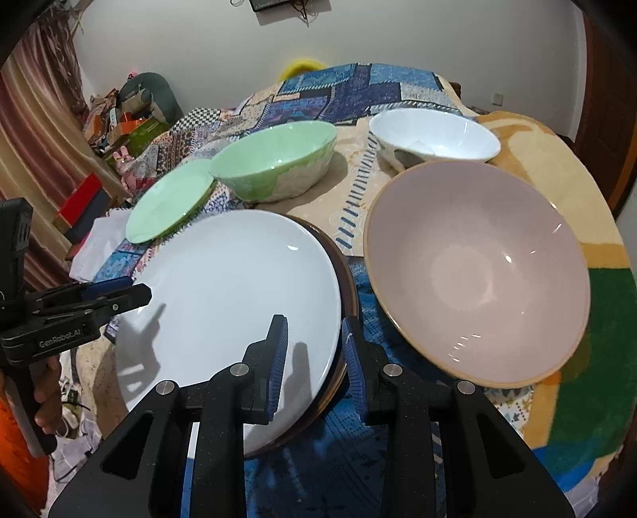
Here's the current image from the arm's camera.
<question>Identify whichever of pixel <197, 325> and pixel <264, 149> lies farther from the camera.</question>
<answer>Pixel <264, 149>.</answer>
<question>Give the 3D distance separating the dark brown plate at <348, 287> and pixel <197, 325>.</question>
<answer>Roughly 10 centimeters.</answer>
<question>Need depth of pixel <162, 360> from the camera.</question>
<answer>Roughly 14 centimeters.</answer>
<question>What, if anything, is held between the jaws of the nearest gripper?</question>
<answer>Nothing is held between the jaws of the nearest gripper.</answer>
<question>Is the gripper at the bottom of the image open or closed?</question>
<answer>It is open.</answer>
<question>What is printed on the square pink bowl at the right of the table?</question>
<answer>The pink bowl is round, not square, and its visible interior is plain.</answer>
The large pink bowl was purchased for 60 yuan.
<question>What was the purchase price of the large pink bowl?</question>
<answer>60 yuan.</answer>
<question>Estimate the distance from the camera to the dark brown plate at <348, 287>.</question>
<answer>Roughly 15 centimeters.</answer>
